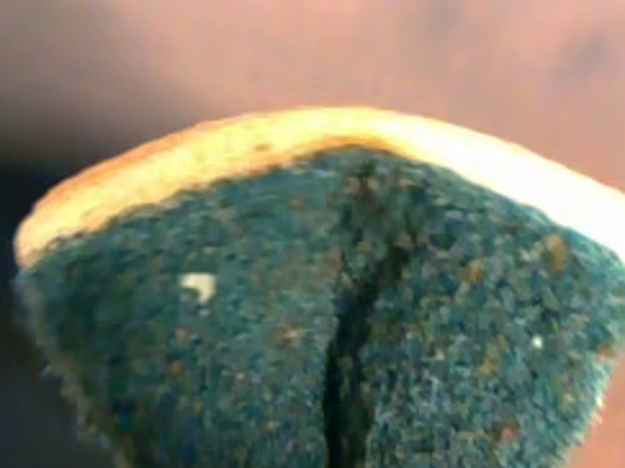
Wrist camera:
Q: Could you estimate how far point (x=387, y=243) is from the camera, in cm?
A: 7
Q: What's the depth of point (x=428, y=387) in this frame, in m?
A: 0.07
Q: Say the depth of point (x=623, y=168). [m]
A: 0.39
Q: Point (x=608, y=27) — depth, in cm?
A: 42
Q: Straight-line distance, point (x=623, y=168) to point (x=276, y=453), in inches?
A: 14
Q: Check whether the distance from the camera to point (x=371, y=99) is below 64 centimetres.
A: Yep
